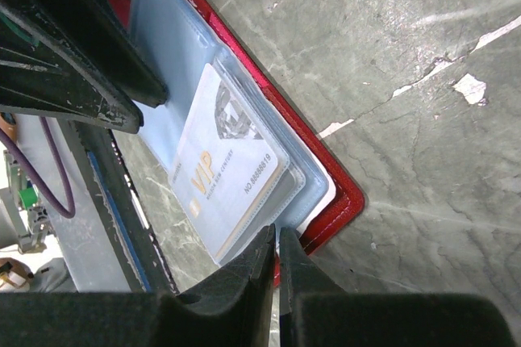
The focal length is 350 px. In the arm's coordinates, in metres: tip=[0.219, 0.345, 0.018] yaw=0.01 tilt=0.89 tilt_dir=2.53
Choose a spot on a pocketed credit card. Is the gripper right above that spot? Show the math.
Pocketed credit card: pixel (231, 162)
Where the gripper would land: (290, 227)
Gap right in the image ~ -0.024 m
Gap up in the image ~ 0.027 m
Image right, in the arm's axes = (cos(yaw), sin(yaw)) = (cos(0.01), sin(0.01)) = (1.000, 0.010)
Image up, in the arm's axes = (-sin(yaw), cos(yaw)) = (-0.010, 1.000)
Move = gap right * image right + gap up * image up = -0.024 * (1.000, 0.010) + 0.027 * (-0.010, 1.000) = (-0.024, 0.027) m
Target = tip + move = (0.219, 0.345) + (-0.024, 0.027) = (0.195, 0.372) m
Length of the move = sqrt((-0.024)**2 + 0.027**2) = 0.036 m
Lined up (within 0.02 m)? 0.036 >= 0.02, so no
